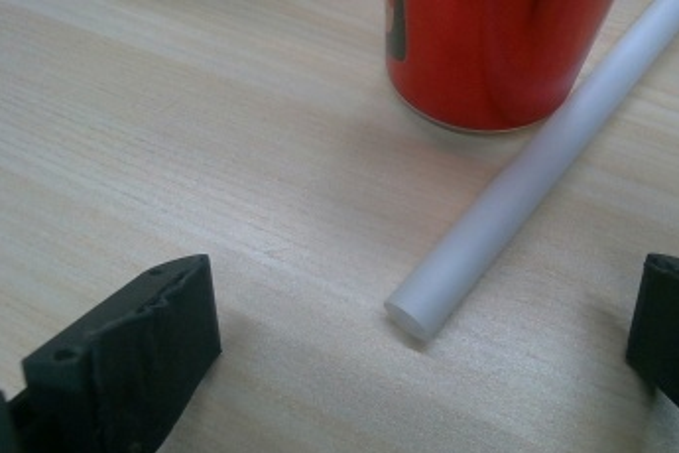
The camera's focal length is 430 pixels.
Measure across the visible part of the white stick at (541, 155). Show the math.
Actual size ≈ 1.2 cm
Opposite edges: (528, 144), (562, 174)
Apparent size = √((562 - 528)² + (174 - 144)²) = 45 px
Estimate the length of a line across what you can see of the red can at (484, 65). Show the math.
Actual size ≈ 5.3 cm
Opposite edges: (388, 65), (581, 65)
Apparent size = 581 - 388 = 193 px
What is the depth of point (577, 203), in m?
0.115
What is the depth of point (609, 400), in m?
0.092
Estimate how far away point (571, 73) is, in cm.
11.6
